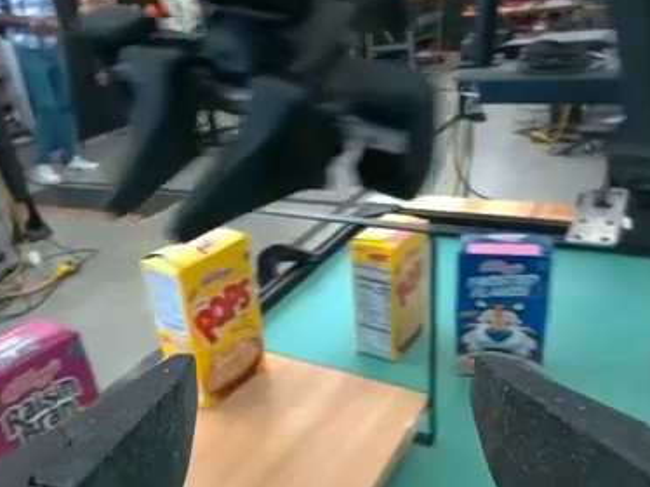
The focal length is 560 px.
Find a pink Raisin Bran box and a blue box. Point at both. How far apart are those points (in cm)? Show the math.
Pink Raisin Bran box: pixel (19, 385), depth ≈ 30.1 cm
Blue box: pixel (506, 258), depth ≈ 44.4 cm
Gap across the image ≈ 32.6 cm
Depth gap = 44.4 - 30.1 = 14.3 cm
Total distance = √(gap across the image² + depth gap²) = √(32.6² + 14.3²) = 35.6 cm
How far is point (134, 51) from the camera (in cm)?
27.4
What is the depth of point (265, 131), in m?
0.233
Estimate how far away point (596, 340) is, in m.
0.525
